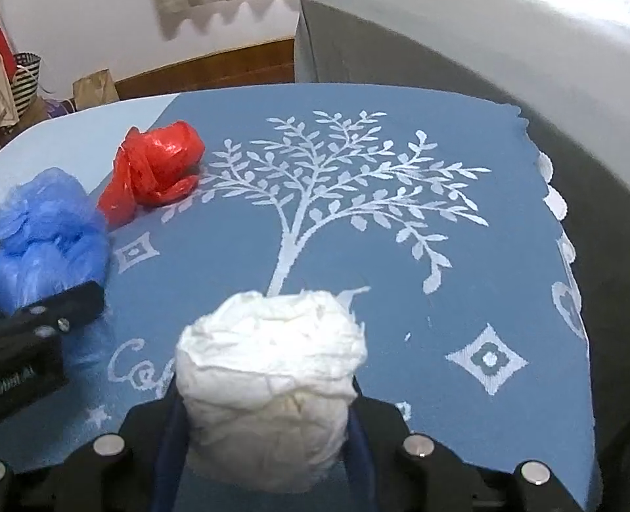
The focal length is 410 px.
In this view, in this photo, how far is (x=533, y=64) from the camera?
53.8 cm

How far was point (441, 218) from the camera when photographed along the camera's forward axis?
21.0 cm

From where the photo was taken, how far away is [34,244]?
0.531 ft

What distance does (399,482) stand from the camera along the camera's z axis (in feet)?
0.227

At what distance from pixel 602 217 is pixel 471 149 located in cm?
26.8

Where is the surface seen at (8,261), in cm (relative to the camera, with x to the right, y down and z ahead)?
(-14.7, 0.1, 15.3)

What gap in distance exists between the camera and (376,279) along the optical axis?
183 millimetres

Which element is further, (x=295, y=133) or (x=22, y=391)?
(x=295, y=133)

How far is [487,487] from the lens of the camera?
0.070m

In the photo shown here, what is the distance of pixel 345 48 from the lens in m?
1.109

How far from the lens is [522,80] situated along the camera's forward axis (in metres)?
0.517

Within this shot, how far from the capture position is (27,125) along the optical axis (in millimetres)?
1294

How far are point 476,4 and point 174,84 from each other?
151.7 cm

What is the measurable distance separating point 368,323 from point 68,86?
7.193ft

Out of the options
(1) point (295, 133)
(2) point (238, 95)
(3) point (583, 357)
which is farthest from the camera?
(2) point (238, 95)

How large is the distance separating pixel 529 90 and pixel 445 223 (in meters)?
0.446

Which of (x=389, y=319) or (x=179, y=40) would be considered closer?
(x=389, y=319)

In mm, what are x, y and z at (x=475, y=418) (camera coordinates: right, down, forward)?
(60, 58, 130)

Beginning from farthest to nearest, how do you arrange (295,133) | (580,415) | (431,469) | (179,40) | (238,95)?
(179,40)
(238,95)
(295,133)
(580,415)
(431,469)

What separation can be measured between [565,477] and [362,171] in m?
0.200

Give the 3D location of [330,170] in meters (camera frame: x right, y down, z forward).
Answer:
(0.010, -0.054, 0.250)

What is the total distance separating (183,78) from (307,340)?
210.2 centimetres
